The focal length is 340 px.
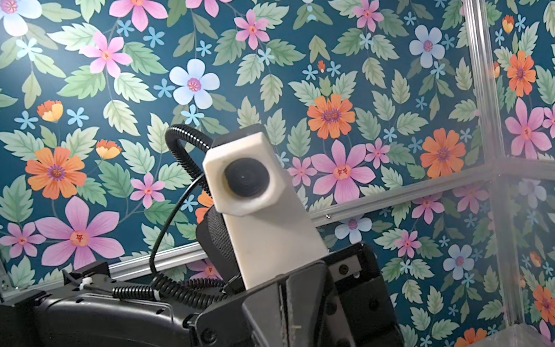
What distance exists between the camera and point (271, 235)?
200 millimetres

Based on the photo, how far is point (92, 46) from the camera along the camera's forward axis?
0.724 m

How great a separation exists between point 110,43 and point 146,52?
0.057 m

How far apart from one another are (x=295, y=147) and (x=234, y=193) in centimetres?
57.5

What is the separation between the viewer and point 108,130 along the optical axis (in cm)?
73.8

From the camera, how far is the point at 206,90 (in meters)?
0.738

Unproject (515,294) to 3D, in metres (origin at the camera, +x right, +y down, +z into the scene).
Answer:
(0.625, 0.299, 0.773)

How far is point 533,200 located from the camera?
655 millimetres

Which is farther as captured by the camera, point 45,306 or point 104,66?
point 104,66

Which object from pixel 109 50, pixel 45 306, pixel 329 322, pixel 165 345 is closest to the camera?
pixel 329 322

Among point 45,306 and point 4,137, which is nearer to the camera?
point 45,306

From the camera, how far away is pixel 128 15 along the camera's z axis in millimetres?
722

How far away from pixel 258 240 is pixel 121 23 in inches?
25.54

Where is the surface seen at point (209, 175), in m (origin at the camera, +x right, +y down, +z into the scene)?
(-0.030, 0.001, 0.180)

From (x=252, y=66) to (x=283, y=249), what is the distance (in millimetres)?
589

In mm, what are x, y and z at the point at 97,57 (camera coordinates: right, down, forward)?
(-304, -191, 726)

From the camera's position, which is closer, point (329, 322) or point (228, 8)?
point (329, 322)

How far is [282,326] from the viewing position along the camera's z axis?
0.481 feet

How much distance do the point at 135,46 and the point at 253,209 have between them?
63.7cm

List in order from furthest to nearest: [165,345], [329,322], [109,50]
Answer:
[109,50] > [165,345] > [329,322]

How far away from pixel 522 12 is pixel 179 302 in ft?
2.387

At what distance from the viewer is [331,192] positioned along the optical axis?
76.1 cm

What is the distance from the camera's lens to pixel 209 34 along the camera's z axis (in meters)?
0.730
